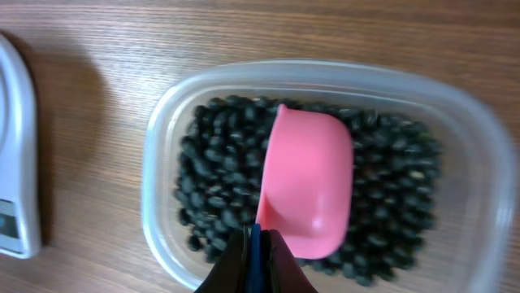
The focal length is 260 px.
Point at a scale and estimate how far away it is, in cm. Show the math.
Location: (20, 241)
Edges: (20, 58), (20, 257)
Apparent span = 257 - 58 = 199 px
True span ≈ 18.9 cm
Depth = focal length * true span / apparent span = 260 * 18.9 / 199 = 24.7 cm
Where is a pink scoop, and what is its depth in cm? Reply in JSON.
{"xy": [304, 207], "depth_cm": 12.3}
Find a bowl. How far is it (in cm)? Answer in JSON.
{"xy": [461, 257], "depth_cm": 16.7}
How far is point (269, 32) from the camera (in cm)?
18.7
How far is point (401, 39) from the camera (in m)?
0.17
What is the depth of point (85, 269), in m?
0.25
